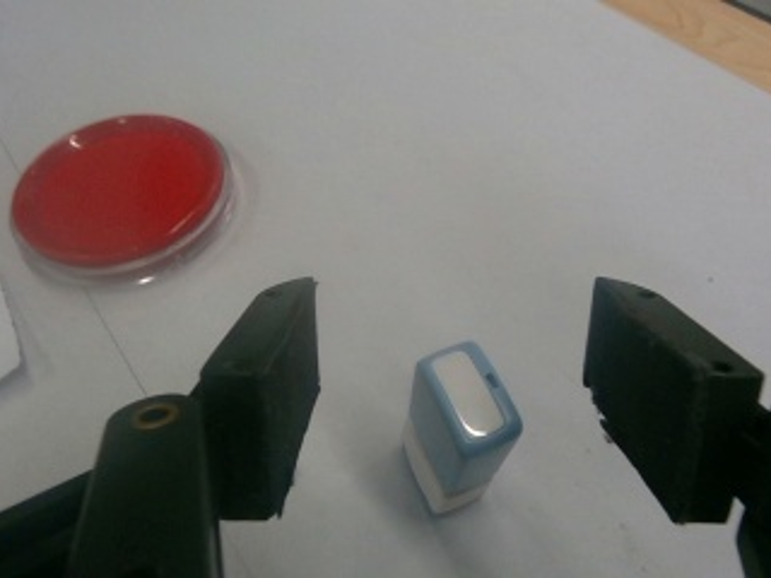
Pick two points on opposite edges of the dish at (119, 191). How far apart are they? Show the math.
Real size ≈ 7.5 cm
Edge pixels: (53, 262), (191, 124)
Size in pixels = √((191 − 53)² + (262 − 124)²) = 195 px
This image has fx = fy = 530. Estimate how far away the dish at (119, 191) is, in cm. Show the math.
Depth = focal length × real size ÷ size in pixels = 530 × 7.5 ÷ 195 = 20.4 cm
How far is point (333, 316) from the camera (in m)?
0.183
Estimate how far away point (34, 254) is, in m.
0.183
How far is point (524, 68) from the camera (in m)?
0.263
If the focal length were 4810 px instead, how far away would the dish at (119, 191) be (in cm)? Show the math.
Depth = focal length × real size ÷ size in pixels = 4810 × 7.5 ÷ 195 = 185.0 cm
